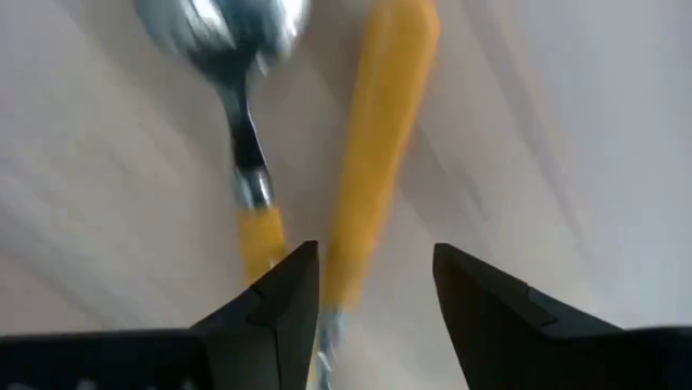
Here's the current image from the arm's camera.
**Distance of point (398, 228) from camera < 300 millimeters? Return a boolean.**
True

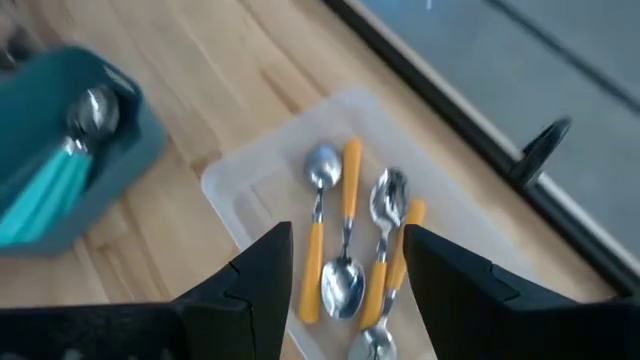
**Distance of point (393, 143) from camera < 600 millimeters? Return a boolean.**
True

